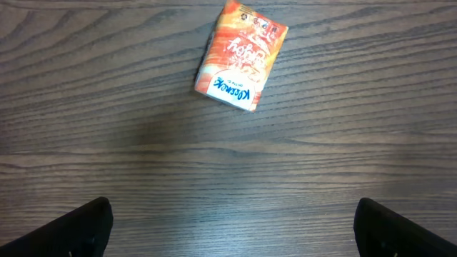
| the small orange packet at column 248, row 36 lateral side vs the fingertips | right |
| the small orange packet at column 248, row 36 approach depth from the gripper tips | 4.8 inches |
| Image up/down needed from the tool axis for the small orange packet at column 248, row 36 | up |
